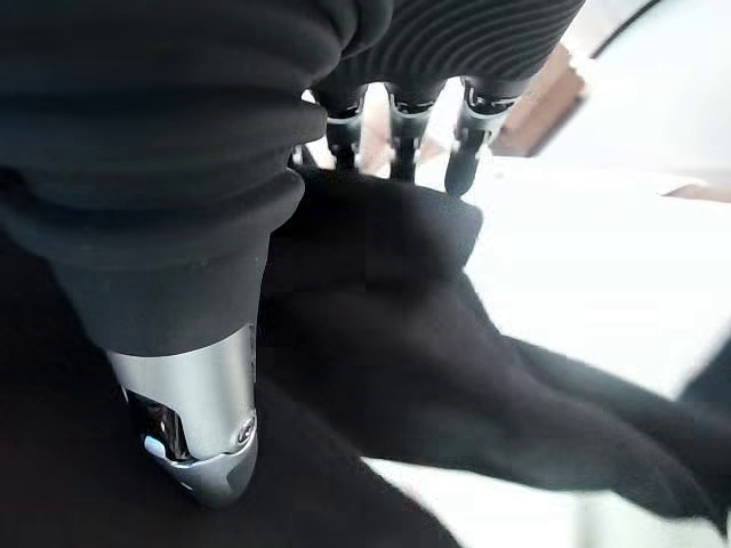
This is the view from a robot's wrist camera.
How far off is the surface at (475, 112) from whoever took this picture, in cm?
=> About 12.9cm
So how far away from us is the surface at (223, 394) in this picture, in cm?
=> About 6.8cm
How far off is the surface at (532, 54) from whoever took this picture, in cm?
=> About 9.2cm
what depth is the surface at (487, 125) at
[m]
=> About 0.136m
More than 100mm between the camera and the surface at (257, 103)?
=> No
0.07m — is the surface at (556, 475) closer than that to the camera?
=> No
